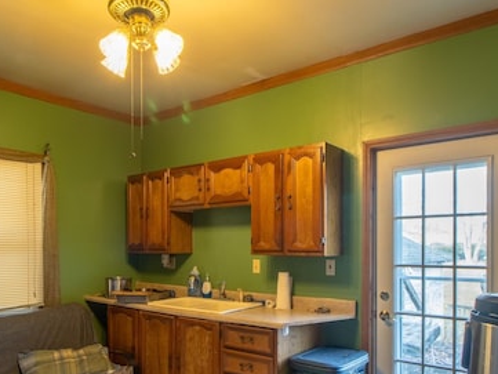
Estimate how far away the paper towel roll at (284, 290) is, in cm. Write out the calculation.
Edges: (284, 271), (283, 310)
True size ≈ 30.7 cm
Size in pixels = √((284 − 283)² + (310 − 271)²) = 39 px
Focal length ≈ 420 px
Distance from the camera = focal length × true size / size in pixels = 420 × 30.7 / 39 = 330.6 cm
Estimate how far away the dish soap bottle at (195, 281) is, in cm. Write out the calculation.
Edges: (194, 266), (194, 296)
True size ≈ 28.7 cm
Size in pixels = 296 − 266 = 30 px
Distance from the camera = focal length × true size / size in pixels = 420 × 28.7 / 30 = 401.8 cm
